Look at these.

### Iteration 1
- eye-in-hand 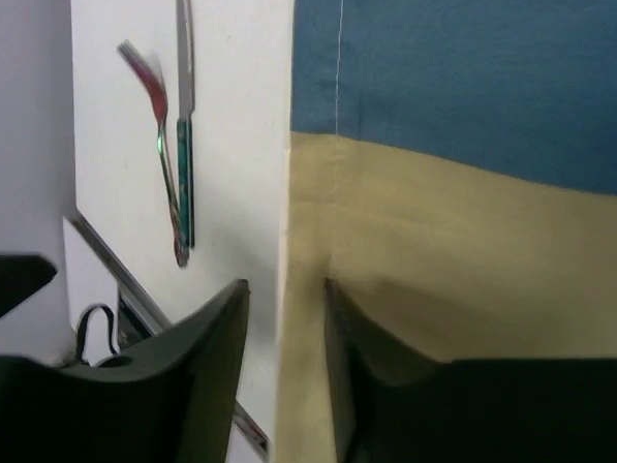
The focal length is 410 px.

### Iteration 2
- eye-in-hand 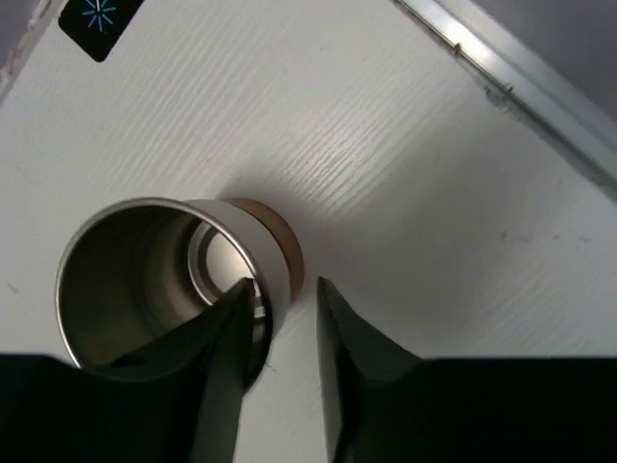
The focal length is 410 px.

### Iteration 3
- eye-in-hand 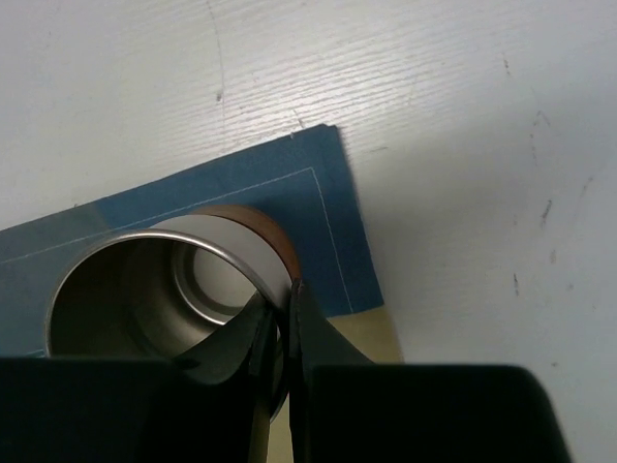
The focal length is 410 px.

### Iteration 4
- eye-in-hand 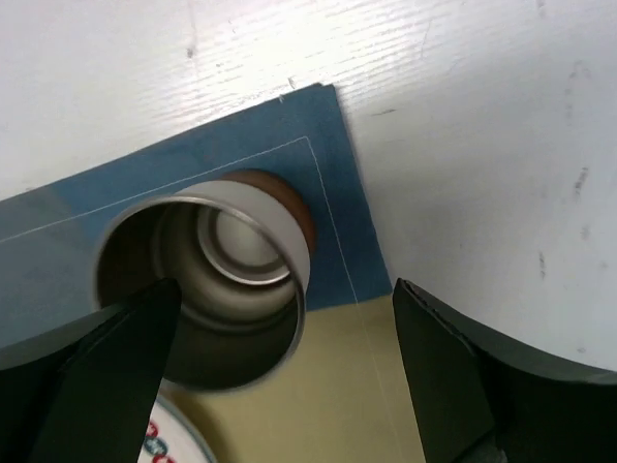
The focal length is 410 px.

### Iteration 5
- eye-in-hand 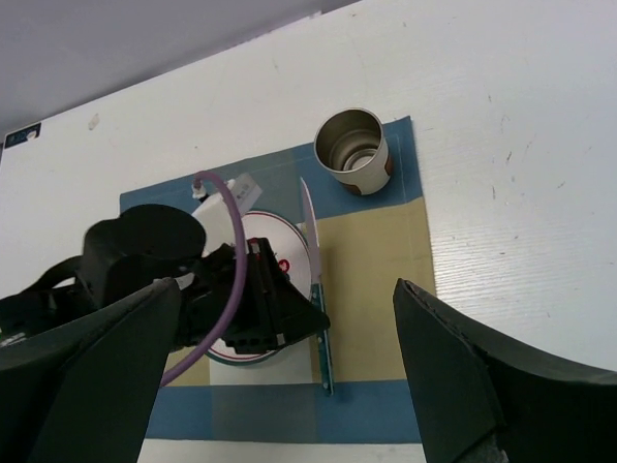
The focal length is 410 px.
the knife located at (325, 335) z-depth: 16.9 inches
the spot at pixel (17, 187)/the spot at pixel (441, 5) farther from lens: the spot at pixel (17, 187)
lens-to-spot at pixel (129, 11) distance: 24.0 inches
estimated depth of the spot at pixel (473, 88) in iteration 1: 6.6 inches
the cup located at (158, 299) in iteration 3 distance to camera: 7.1 inches
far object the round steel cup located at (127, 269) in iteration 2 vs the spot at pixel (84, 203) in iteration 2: the spot at pixel (84, 203) in iteration 2
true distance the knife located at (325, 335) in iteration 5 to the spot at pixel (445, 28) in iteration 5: 16.4 inches
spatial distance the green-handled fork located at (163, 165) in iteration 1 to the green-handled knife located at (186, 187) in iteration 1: 1.8 inches
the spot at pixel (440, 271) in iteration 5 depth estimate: 17.5 inches
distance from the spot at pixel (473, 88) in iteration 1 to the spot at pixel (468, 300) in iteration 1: 3.6 inches
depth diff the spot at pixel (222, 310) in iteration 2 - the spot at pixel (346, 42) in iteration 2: -3.2 inches
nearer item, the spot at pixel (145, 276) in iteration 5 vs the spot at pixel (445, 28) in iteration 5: the spot at pixel (145, 276) in iteration 5
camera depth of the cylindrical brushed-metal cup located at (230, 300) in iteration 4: 8.0 inches
